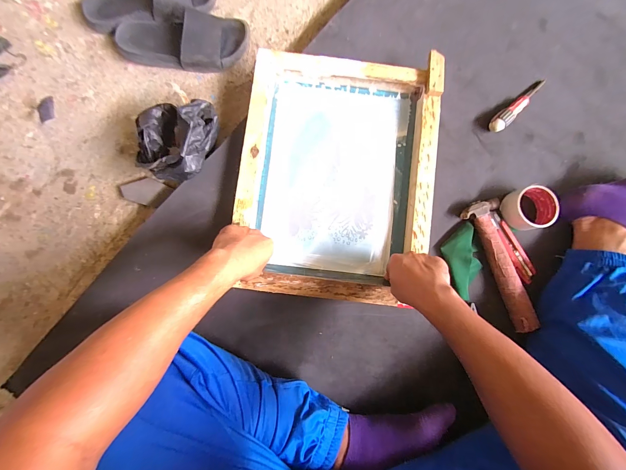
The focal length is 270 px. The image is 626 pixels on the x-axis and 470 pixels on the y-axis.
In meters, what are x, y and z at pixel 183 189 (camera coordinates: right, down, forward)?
(-0.250, -0.087, 0.532)

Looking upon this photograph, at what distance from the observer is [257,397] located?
442 mm

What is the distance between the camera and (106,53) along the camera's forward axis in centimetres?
60.2

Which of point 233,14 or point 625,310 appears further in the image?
point 233,14

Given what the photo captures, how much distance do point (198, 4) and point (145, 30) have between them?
0.130m

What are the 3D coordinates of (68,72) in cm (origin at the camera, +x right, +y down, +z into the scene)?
(-53.3, -35.3, 59.7)

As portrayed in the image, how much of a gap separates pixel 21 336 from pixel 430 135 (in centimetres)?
87.5

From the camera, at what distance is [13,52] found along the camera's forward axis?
586 mm

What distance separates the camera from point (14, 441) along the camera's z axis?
7.90 inches

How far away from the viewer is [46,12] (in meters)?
0.599

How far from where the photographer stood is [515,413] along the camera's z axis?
11.57 inches

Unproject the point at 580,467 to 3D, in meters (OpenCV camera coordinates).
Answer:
(0.239, 0.208, 0.245)

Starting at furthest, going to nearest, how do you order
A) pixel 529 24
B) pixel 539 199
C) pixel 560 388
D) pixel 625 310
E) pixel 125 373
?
pixel 529 24 → pixel 539 199 → pixel 625 310 → pixel 560 388 → pixel 125 373

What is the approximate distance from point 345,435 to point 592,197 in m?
0.626

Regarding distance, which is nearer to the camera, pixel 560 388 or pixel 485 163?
pixel 560 388

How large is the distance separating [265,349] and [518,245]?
53.7 cm

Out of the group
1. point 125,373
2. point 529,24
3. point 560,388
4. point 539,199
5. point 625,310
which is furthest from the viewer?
point 529,24

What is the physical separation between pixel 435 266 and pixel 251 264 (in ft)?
0.939

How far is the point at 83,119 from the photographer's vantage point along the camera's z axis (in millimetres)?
595

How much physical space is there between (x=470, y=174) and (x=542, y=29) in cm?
37.2

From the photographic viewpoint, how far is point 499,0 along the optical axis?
592mm

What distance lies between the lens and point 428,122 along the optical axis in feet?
1.767

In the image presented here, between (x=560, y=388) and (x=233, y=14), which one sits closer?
(x=560, y=388)
